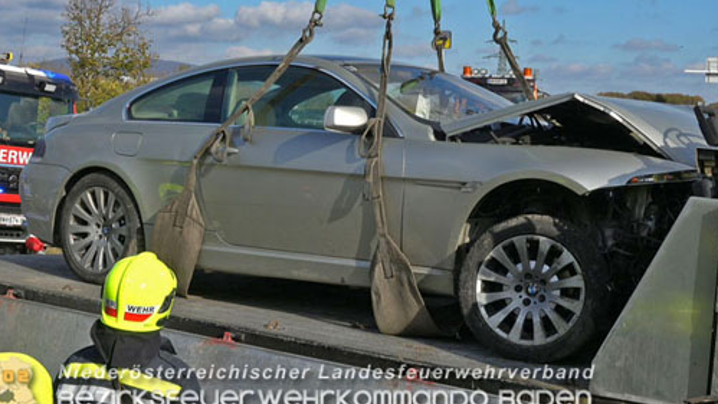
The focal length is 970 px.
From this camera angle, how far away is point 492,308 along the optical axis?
454 cm

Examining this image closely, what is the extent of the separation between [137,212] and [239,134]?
0.88m

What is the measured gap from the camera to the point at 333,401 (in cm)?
390

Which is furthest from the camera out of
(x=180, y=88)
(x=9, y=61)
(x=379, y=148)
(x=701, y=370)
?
(x=9, y=61)

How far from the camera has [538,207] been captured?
4710mm

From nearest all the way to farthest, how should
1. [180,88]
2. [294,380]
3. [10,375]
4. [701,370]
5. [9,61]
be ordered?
[10,375], [701,370], [294,380], [180,88], [9,61]

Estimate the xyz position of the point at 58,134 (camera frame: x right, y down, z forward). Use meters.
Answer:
(-1.99, -0.45, 6.44)

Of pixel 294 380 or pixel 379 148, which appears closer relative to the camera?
pixel 294 380

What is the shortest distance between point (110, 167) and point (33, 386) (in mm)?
3297

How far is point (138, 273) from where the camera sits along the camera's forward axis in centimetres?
289

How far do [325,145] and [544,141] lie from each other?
116 centimetres

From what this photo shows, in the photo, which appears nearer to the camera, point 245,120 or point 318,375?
point 318,375

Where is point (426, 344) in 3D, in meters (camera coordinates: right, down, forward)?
(0.32, 0.67, 4.55)

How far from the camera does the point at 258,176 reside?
17.5ft

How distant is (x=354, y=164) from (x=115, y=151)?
180cm

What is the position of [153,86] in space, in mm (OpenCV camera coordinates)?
(-1301, -728, 6135)

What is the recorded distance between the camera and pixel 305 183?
5157 millimetres

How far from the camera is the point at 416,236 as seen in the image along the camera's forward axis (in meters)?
4.85

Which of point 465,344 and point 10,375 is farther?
point 465,344

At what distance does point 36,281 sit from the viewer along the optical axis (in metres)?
5.96

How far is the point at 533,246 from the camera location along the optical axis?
447 cm

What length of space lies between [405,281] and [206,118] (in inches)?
69.5

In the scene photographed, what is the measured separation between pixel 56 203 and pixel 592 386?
12.9ft
